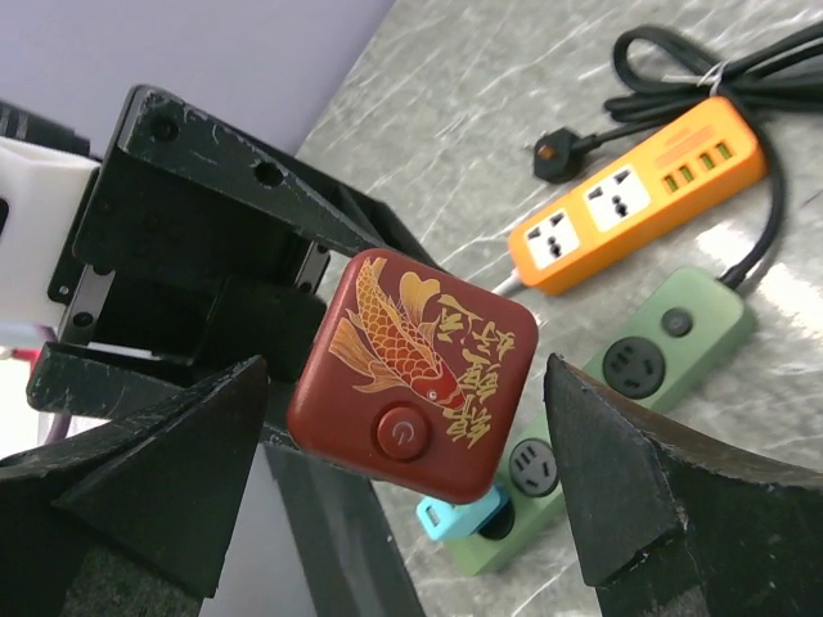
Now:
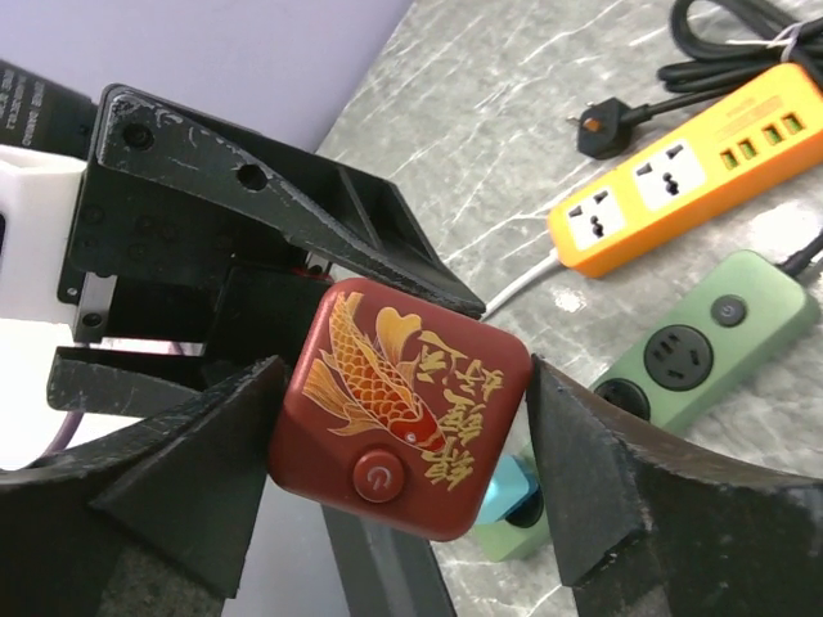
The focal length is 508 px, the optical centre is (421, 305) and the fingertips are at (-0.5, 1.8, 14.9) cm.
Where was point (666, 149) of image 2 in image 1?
[614, 174]
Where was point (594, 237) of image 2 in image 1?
[552, 257]
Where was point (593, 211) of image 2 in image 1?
[550, 232]
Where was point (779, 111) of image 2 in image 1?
[712, 139]
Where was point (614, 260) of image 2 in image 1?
[571, 278]
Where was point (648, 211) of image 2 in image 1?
[600, 232]
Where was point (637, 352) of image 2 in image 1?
[596, 364]
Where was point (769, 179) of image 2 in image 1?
[706, 201]
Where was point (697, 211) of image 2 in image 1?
[644, 231]
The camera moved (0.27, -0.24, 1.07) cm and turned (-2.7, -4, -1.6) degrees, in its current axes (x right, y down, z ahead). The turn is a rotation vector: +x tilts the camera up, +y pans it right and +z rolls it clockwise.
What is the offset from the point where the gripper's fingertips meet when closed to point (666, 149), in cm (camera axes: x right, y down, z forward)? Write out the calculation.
Same point in image 1: (614, 174)
Lens distortion: small
Without the rotation = (614, 174) rotated by (2.7, 4, 1.6) degrees = (663, 150)
Shift in x = 663 - 666 = -3 px, too small to triangulate
Depth: about 30.3 cm
Right of the camera: about 14.8 cm
Down from the camera: about -9.4 cm
Offset = (right, down, depth) - fingertips = (14.8, -9.4, 30.3) - (-0.5, 1.8, 14.9) = (15.3, -11.2, 15.4) cm
Would closing now pinch that exact spot? no
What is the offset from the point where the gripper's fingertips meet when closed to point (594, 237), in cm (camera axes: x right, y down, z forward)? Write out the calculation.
Same point in image 1: (552, 257)
Lens distortion: small
Without the rotation = (552, 257) rotated by (2.7, 4, 1.6) degrees = (593, 236)
Shift in x = 593 - 594 = -1 px, too small to triangulate
Depth: about 32.6 cm
Right of the camera = (x - centre x) * depth / focal length = (594 - 421) * 32.6 / 508 = 11.1 cm
Down from the camera = (y - centre y) * depth / focal length = (237 - 305) * 32.6 / 508 = -4.4 cm
Offset = (right, down, depth) - fingertips = (11.1, -4.4, 32.6) - (-0.5, 1.8, 14.9) = (11.6, -6.2, 17.7) cm
Would closing now pinch that exact spot? no
